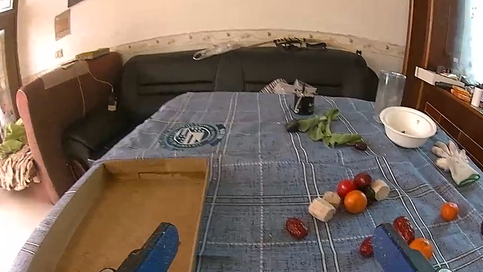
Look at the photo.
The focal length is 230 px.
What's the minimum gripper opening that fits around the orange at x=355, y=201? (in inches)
To grasp the orange at x=355, y=201, the gripper must open about 1.3 in.
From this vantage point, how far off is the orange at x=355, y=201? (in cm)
The orange at x=355, y=201 sits 30.3 cm from the camera.
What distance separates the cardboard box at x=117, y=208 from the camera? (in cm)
The camera sees the cardboard box at x=117, y=208 at a depth of 28.2 cm.
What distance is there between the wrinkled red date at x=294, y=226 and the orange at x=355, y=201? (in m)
The estimated distance from the orange at x=355, y=201 to the wrinkled red date at x=294, y=226 is 0.095 m.
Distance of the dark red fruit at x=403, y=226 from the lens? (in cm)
The camera is separated from the dark red fruit at x=403, y=226 by 26.0 cm.
